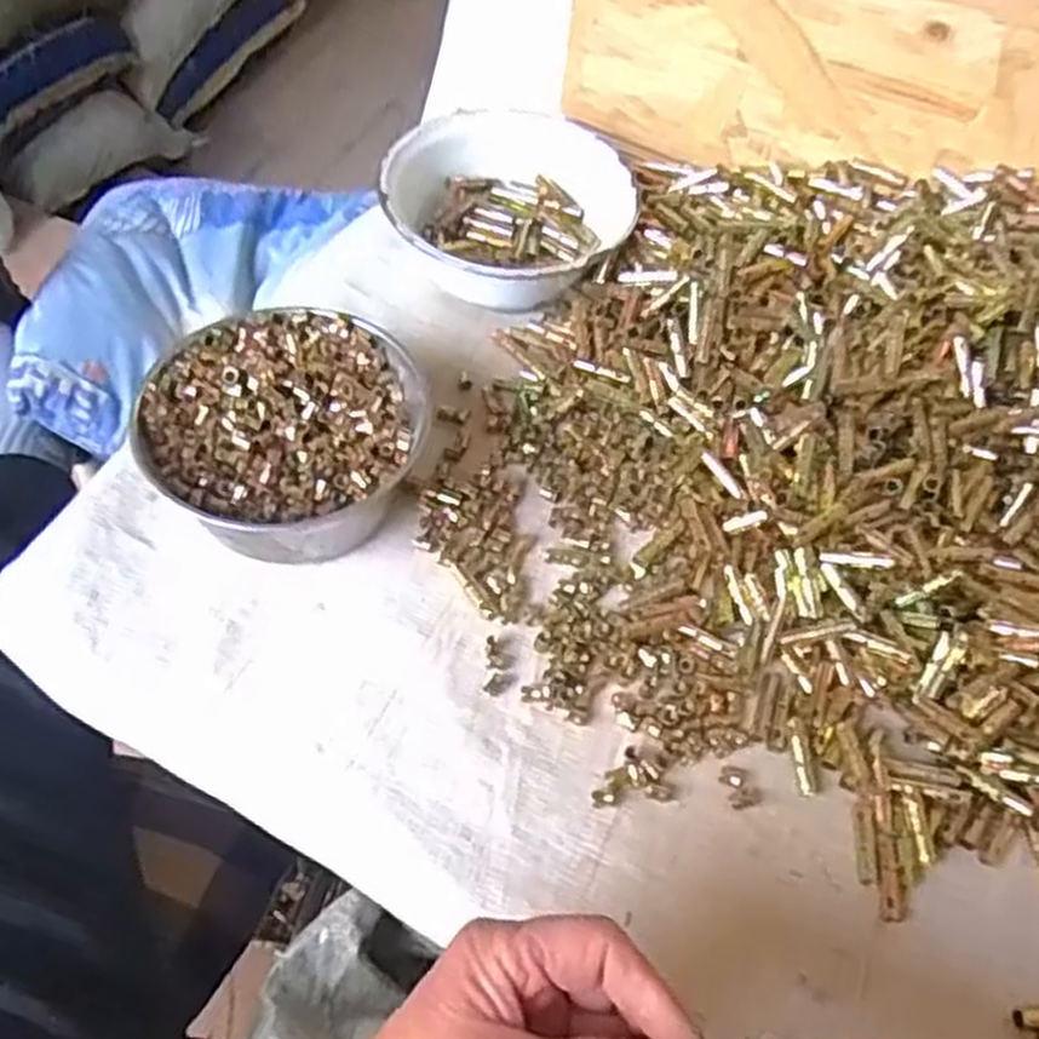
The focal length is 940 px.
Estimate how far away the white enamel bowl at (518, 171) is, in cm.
67.5
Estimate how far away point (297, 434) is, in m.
0.518
